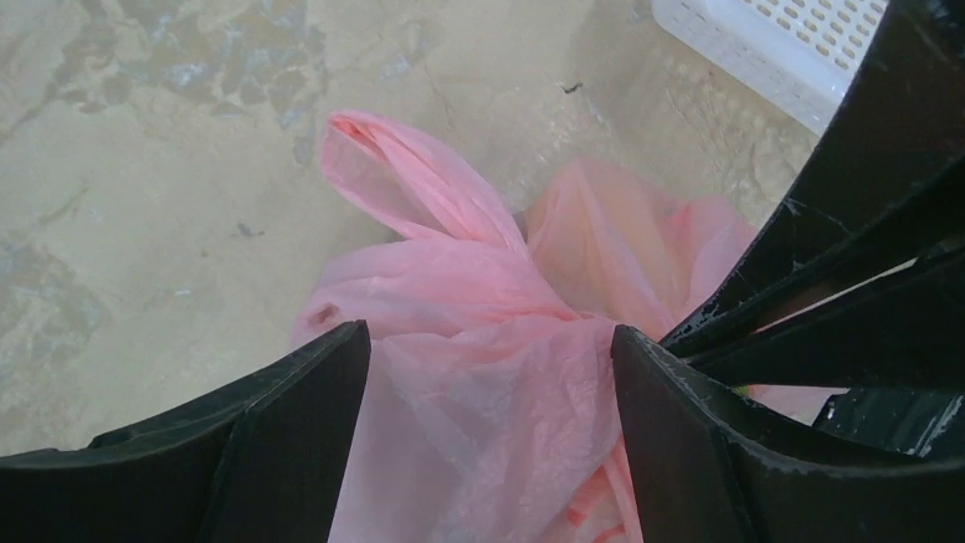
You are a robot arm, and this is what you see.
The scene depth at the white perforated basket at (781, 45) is 25 cm.
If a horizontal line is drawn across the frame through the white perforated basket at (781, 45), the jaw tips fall below it.
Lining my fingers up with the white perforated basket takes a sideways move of 13 cm right.
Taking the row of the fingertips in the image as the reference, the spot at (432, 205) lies above it.
